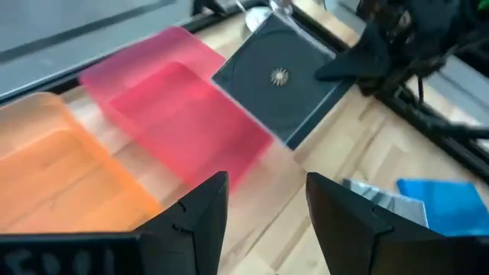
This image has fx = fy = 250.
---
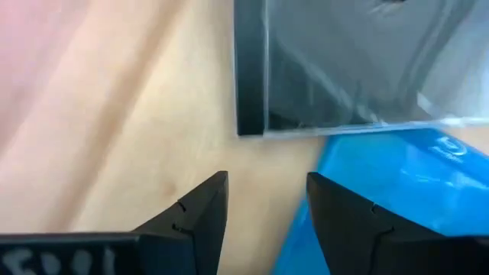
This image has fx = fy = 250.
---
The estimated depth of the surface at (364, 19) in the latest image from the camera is 13.6 centimeters.
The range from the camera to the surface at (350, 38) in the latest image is 13.7 centimeters.
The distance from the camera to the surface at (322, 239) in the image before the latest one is 8.9 centimeters.
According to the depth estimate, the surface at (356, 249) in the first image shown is 6.8 centimeters from the camera.
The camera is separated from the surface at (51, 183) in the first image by 33.5 centimeters.
